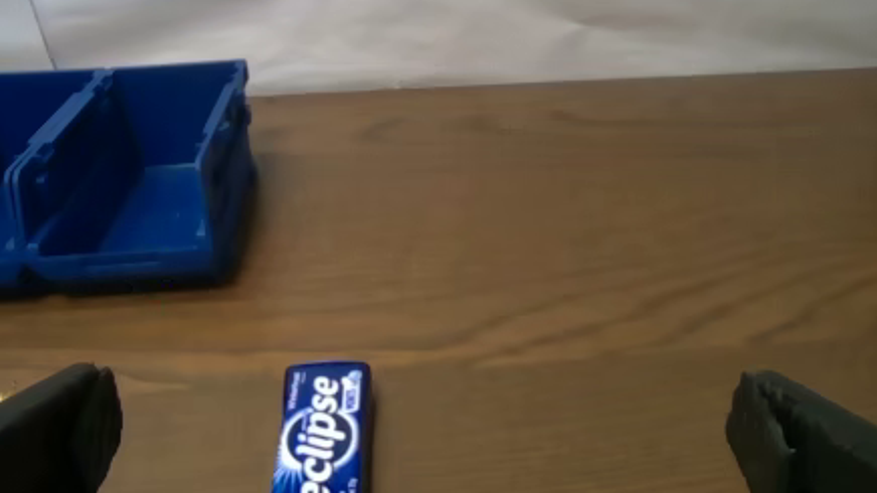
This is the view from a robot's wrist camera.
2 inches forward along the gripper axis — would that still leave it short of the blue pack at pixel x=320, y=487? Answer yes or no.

Yes.

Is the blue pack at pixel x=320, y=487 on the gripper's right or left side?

Left.

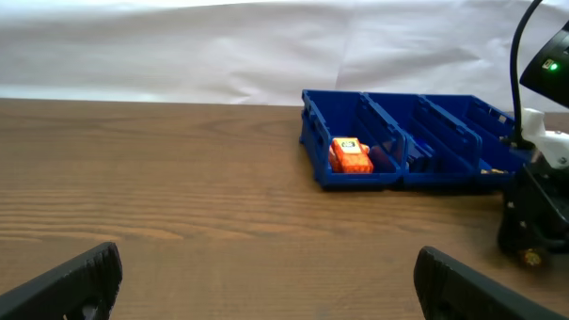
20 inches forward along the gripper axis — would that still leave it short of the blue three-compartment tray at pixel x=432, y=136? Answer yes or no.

No.

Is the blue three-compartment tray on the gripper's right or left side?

Right.

